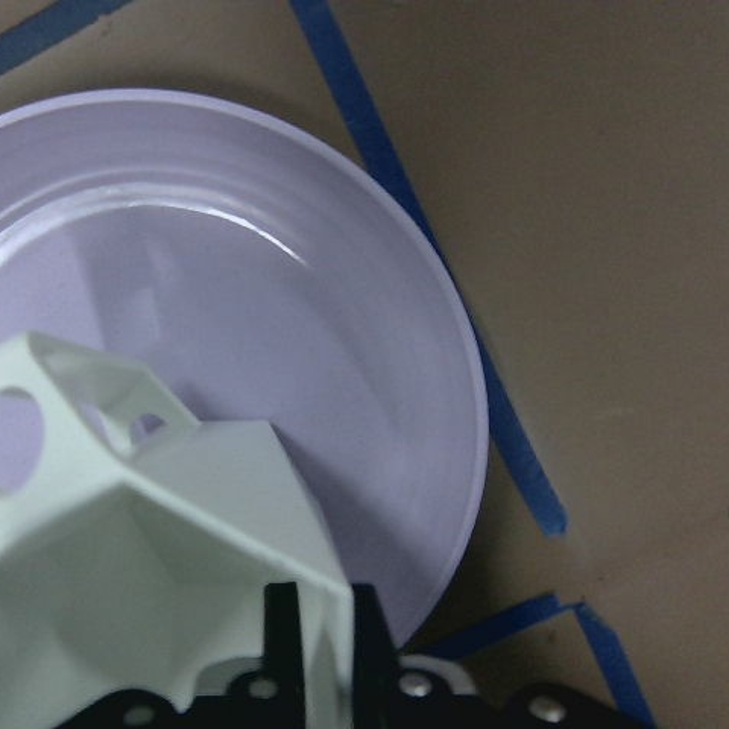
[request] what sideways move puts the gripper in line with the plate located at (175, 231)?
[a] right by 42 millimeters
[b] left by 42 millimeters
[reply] [b] left by 42 millimeters
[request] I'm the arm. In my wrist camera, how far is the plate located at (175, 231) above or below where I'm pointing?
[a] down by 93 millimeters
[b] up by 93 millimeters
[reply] [b] up by 93 millimeters
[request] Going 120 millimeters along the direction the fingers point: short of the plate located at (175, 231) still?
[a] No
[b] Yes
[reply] [a] No
